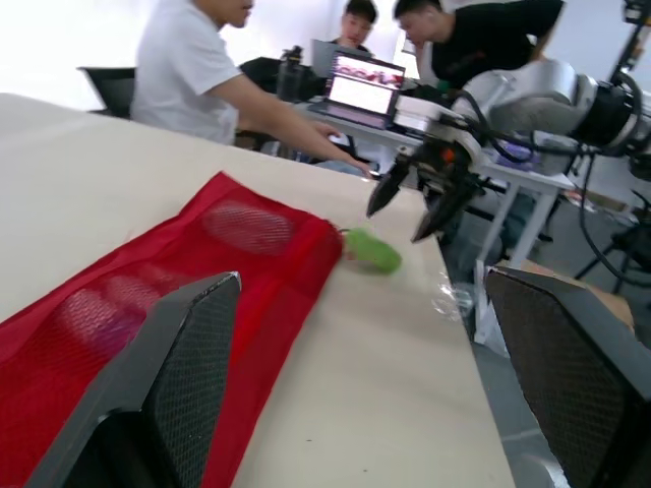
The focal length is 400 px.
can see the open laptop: Yes
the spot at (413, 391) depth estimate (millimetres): 290
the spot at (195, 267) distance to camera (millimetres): 331
